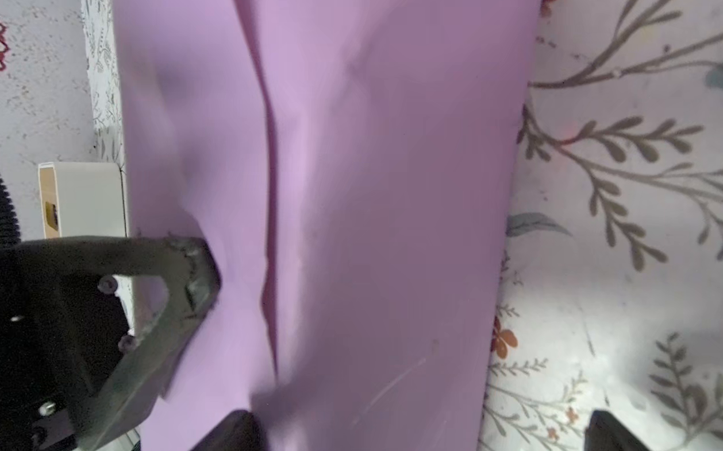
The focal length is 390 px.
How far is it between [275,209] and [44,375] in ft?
0.376

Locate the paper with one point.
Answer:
(381, 116)

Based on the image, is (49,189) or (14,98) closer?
(49,189)

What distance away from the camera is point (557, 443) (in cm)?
11.5

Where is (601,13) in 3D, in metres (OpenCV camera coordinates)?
(0.065, -0.054, 0.093)

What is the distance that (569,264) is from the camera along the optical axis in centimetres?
10.7

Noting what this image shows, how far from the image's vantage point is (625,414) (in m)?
0.099

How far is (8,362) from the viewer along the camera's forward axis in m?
0.143

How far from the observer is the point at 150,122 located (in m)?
0.113

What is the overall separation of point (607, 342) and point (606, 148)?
51mm

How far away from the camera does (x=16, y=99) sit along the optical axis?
639 millimetres

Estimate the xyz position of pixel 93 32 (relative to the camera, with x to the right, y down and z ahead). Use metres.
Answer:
(-0.346, -0.241, 0.568)

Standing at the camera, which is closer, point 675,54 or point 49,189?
point 675,54

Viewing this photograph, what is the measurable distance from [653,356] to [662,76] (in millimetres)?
68

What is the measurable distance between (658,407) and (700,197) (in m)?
0.053

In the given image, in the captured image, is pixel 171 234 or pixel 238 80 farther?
pixel 171 234

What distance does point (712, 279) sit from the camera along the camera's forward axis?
0.080 metres

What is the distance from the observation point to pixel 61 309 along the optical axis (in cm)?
14.1
